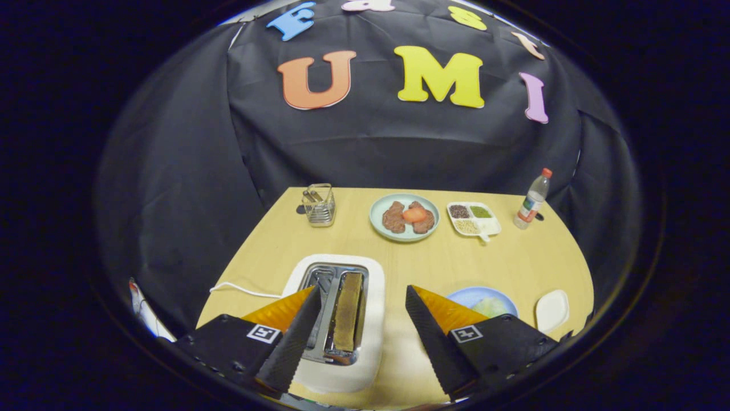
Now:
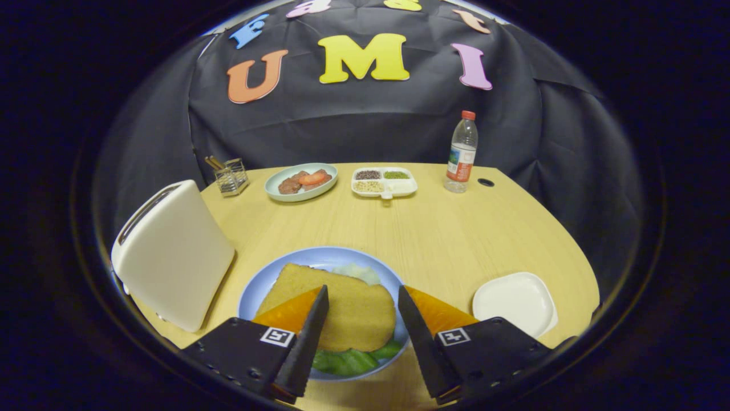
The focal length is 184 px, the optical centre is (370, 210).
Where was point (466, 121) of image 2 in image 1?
[544, 177]
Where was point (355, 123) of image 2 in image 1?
[432, 148]
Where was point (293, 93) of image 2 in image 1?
[366, 106]
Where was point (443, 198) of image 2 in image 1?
[515, 235]
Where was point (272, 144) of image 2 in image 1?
[343, 160]
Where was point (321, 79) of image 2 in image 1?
[400, 95]
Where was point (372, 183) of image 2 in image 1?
[467, 222]
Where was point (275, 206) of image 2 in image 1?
[389, 245]
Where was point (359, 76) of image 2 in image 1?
[439, 98]
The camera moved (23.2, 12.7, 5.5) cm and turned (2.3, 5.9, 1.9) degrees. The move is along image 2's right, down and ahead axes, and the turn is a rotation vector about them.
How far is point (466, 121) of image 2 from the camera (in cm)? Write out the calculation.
In image 1: (544, 177)
Lens distortion: too large to triangulate
Estimated depth ≈ 32.6 cm
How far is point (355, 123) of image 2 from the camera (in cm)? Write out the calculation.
In image 1: (432, 148)
Lens distortion: too large to triangulate
Estimated depth ≈ 64.5 cm
